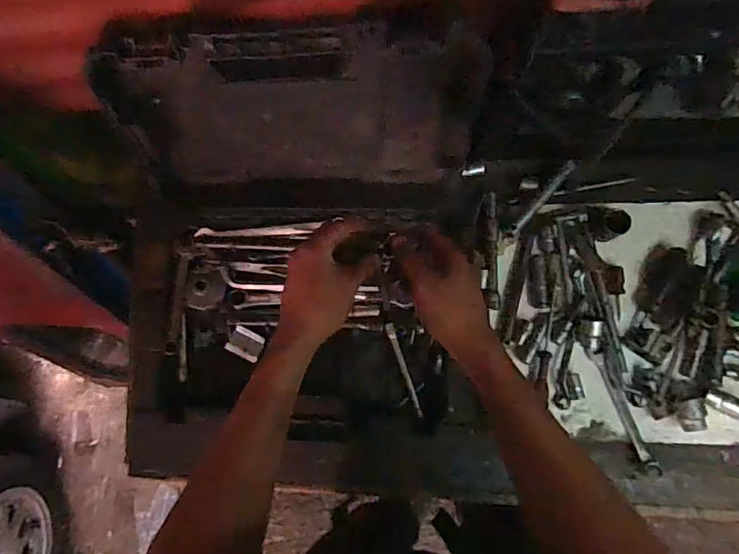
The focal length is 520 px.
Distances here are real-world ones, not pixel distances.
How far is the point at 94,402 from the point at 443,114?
1391mm

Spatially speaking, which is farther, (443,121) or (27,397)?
(27,397)

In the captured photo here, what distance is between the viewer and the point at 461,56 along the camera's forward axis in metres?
0.612

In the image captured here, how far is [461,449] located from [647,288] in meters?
0.370

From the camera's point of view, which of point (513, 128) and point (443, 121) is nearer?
point (443, 121)

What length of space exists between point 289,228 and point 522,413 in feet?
1.494

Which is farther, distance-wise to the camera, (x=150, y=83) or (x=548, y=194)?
(x=548, y=194)

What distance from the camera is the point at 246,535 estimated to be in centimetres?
41.4

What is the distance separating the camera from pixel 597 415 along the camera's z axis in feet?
2.576

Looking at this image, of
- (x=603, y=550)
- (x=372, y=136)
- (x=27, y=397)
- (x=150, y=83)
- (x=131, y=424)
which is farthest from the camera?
(x=27, y=397)

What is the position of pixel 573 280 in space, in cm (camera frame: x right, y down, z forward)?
(30.0, 0.4, 80.8)

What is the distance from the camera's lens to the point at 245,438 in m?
0.430

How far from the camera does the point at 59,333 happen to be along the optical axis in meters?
1.167

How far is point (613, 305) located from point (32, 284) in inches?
45.08

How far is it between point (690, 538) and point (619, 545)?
1180 mm

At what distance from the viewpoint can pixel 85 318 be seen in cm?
119.3

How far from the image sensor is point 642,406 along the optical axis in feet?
2.561

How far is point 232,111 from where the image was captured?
66.9 cm

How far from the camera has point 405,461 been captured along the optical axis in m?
0.756

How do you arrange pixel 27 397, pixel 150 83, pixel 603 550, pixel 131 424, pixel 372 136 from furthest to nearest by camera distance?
pixel 27 397, pixel 131 424, pixel 372 136, pixel 150 83, pixel 603 550

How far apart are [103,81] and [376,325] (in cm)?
49.3

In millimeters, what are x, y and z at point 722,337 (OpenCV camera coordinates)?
(498, 86, 794)

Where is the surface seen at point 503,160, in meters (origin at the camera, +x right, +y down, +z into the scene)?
(0.210, -0.187, 0.853)
